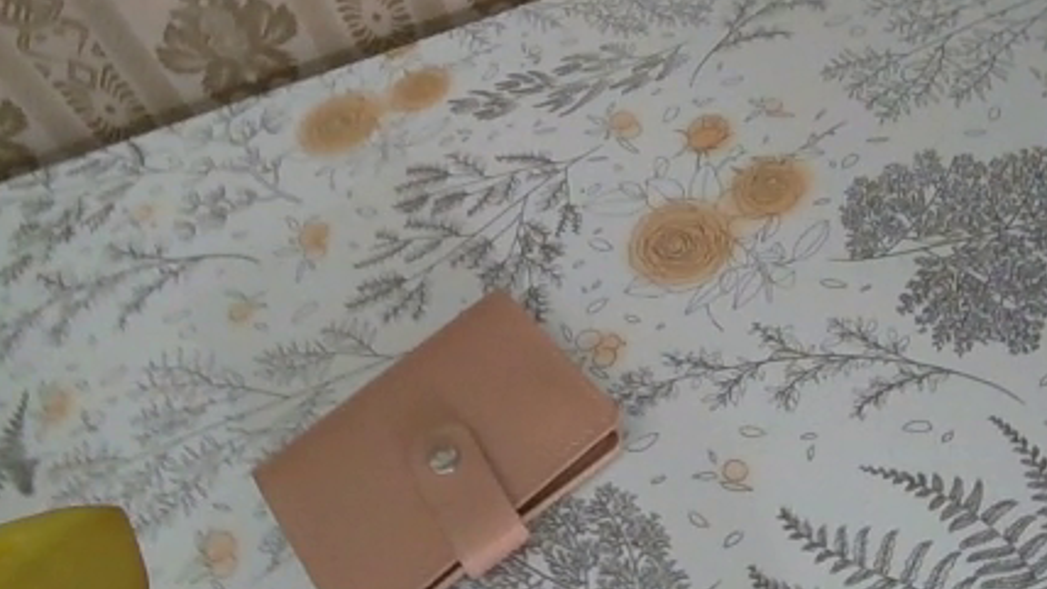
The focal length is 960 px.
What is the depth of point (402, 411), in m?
0.317
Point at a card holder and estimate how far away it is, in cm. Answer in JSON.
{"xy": [417, 485], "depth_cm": 29.9}
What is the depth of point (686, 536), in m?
0.291
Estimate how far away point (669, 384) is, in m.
0.325
